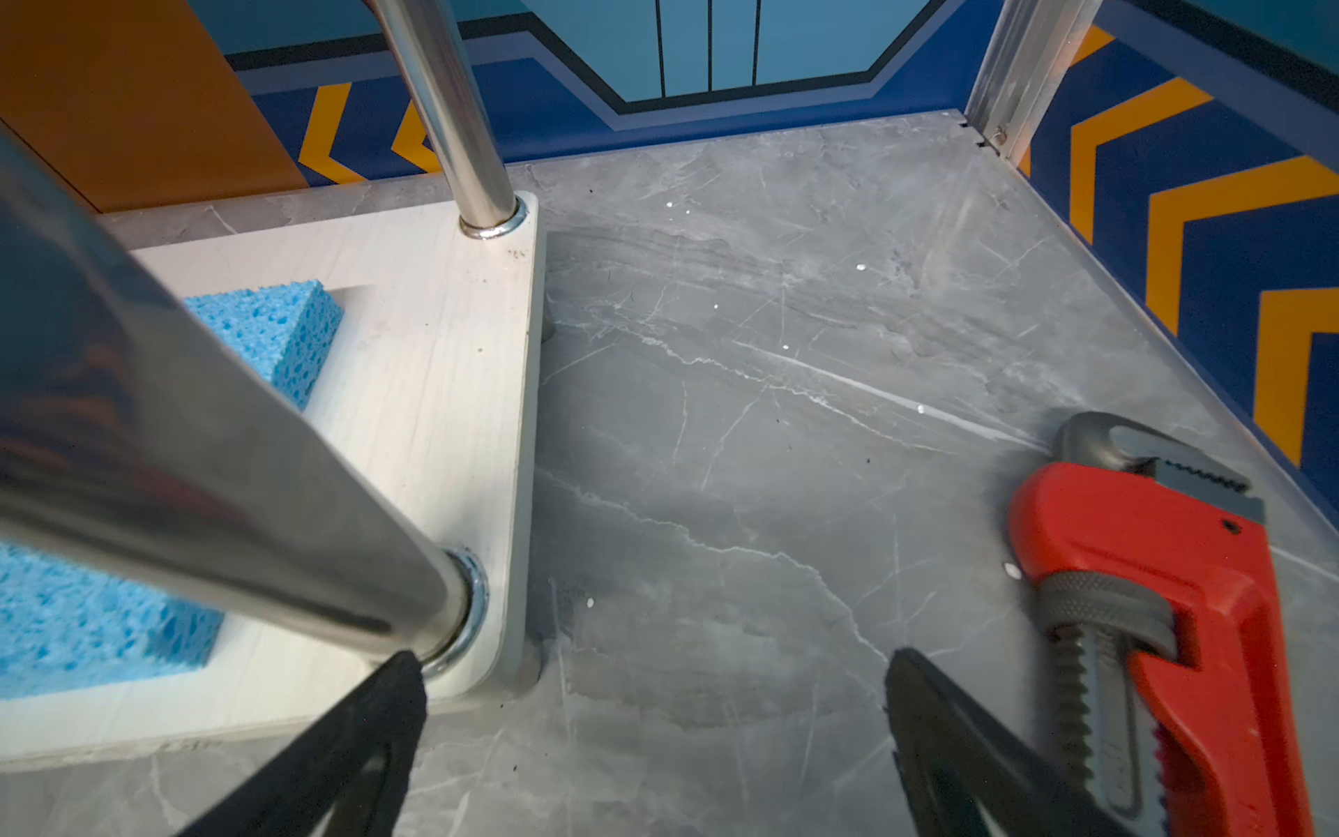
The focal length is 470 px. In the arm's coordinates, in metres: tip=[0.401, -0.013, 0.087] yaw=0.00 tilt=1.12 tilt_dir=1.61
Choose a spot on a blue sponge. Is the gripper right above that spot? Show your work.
Blue sponge: at (283, 333)
Spot straight below the gripper: (679, 724)
Error right in the picture: about -0.127 m
Error up in the picture: about 0.097 m
Picture right, in the arm's axes = (cos(yaw), sin(yaw)) = (cos(0.00), sin(0.00)) = (1.000, 0.000)
Picture up, in the arm's axes = (-sin(yaw), cos(yaw)) = (0.000, 1.000)
Move = error right * picture right + error up * picture up = -0.127 * (1.000, 0.000) + 0.097 * (0.000, 1.000) = (-0.127, 0.097) m
New position = tip + move = (0.401, -0.013) + (-0.127, 0.097) = (0.274, 0.084) m
Distance to move = sqrt((-0.127)^2 + 0.097^2) = 0.160 m
Lined up (within 0.02 m)? 0.160 >= 0.02, so no
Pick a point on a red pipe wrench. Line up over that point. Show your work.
Red pipe wrench: at (1158, 581)
Spot straight below the gripper: (679, 724)
Error right in the picture: about 0.149 m
Error up in the picture: about 0.031 m
Picture right, in the arm's axes = (cos(yaw), sin(yaw)) = (cos(0.00), sin(0.00)) = (1.000, 0.000)
Picture up, in the arm's axes = (-sin(yaw), cos(yaw)) = (0.000, 1.000)
Move = error right * picture right + error up * picture up = 0.149 * (1.000, 0.000) + 0.031 * (0.000, 1.000) = (0.149, 0.031) m
New position = tip + move = (0.401, -0.013) + (0.149, 0.031) = (0.550, 0.018) m
Distance to move = sqrt(0.149^2 + 0.031^2) = 0.152 m
Lined up to begin with (within 0.02 m)? 0.152 >= 0.02, so no
